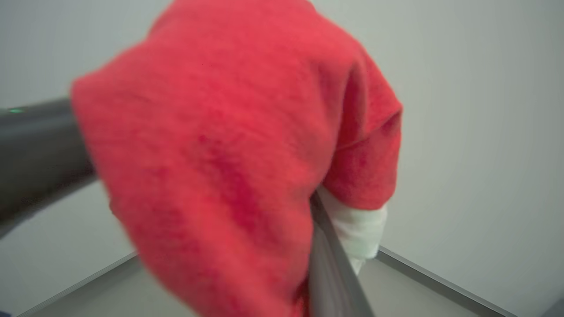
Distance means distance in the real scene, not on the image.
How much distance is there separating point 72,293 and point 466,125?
104.3 centimetres

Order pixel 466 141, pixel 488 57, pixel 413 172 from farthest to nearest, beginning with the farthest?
pixel 413 172
pixel 466 141
pixel 488 57

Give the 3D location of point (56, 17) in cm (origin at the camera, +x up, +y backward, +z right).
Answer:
(24.3, -34.7, -39.1)

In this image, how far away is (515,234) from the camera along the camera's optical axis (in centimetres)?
44.8

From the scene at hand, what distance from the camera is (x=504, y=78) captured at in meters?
0.391

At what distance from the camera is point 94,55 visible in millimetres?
420

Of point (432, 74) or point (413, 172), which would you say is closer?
point (432, 74)

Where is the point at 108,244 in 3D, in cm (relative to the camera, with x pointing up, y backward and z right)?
(-22.3, -53.9, -44.4)

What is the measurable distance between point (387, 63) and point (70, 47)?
0.648 m

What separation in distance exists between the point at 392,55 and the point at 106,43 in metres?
0.618

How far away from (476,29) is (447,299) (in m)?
0.704

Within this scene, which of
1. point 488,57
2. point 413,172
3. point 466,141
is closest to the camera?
point 488,57

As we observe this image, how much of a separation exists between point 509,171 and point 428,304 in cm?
42.6

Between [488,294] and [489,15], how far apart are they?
2.092ft

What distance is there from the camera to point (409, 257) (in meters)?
0.619

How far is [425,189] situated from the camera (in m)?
0.540

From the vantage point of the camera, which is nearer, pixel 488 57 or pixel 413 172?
pixel 488 57

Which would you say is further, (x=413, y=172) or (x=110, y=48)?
(x=413, y=172)

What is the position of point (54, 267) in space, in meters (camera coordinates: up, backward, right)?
(-0.251, -0.466, -0.522)

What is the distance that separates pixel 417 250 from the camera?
1.964 ft

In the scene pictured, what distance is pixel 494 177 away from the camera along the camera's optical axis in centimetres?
44.5

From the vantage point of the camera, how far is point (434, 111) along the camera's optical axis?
0.478 meters

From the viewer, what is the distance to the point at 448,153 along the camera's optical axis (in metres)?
0.486
